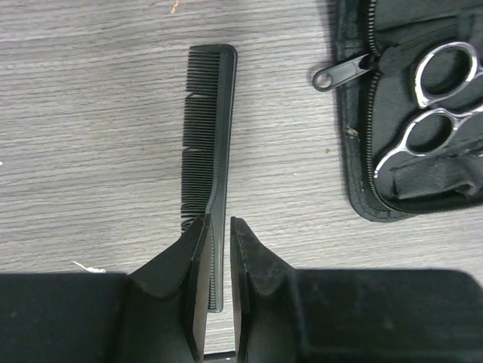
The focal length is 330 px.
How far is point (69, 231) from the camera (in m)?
0.183
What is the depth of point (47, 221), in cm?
17.9
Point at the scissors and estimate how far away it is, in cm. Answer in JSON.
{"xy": [426, 98], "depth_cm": 14.7}
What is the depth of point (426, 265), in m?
0.222
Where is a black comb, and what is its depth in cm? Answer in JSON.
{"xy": [212, 58], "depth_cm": 14.2}
